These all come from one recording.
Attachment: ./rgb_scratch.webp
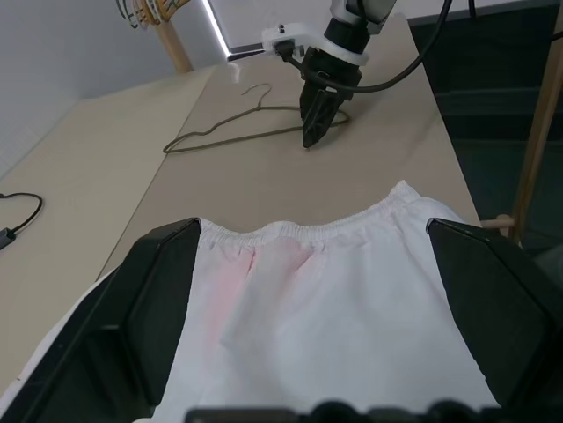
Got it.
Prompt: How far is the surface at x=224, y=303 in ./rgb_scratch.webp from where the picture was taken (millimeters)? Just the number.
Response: 281

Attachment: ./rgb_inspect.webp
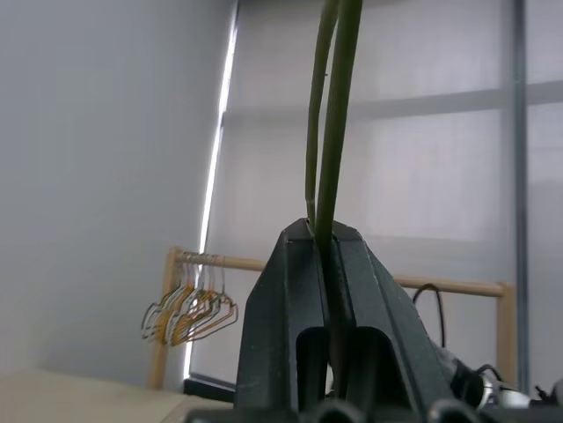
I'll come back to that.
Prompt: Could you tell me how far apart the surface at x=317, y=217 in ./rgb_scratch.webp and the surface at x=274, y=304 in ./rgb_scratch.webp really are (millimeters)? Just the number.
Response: 109

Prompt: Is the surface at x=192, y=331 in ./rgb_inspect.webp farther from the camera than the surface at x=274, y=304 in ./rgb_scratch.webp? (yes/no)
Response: yes

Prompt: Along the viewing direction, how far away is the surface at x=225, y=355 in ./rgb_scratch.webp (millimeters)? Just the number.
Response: 242

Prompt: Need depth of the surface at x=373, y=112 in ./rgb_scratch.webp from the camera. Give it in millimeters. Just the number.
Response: 435

